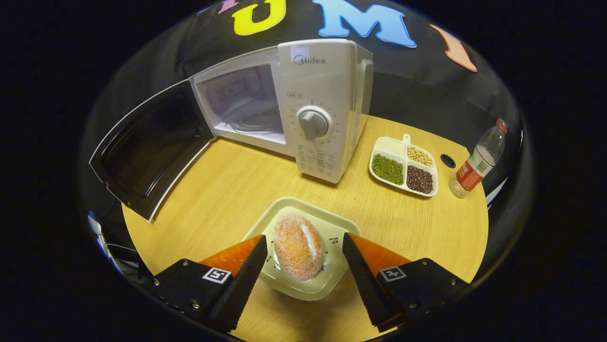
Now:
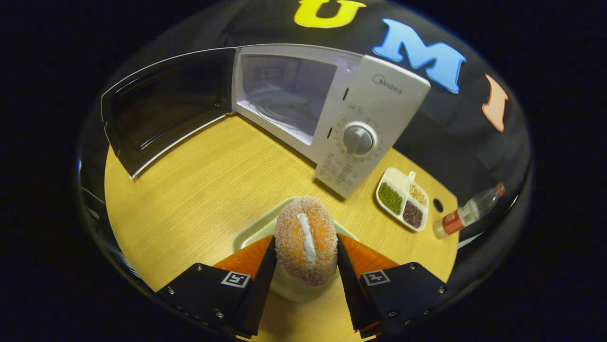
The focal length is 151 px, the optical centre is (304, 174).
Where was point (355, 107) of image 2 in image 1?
[295, 94]
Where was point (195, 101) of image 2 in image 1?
[177, 139]
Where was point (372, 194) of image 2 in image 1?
[367, 171]
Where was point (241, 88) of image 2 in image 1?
[212, 112]
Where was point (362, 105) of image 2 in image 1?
[299, 90]
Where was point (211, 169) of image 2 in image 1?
[209, 193]
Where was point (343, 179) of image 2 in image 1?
[322, 165]
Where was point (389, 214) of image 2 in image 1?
[391, 186]
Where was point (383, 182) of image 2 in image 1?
[375, 154]
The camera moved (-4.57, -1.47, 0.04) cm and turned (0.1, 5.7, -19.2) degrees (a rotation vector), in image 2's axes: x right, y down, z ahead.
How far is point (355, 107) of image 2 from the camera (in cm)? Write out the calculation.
Match in image 1: (295, 94)
Lens distortion: too large to triangulate
Estimated depth ≈ 13.7 cm
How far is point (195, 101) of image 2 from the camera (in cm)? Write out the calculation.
Match in image 1: (177, 139)
Lens distortion: too large to triangulate
Estimated depth ≈ 24.2 cm
